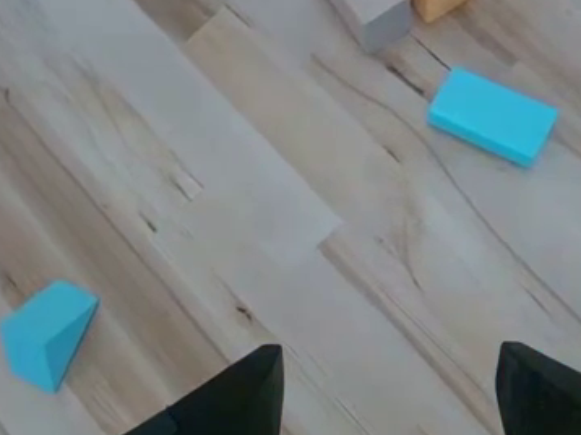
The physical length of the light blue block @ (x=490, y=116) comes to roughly 6.1 centimetres.
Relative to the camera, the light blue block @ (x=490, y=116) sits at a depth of 27.1 centimetres.
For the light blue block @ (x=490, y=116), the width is 3.3 centimetres.
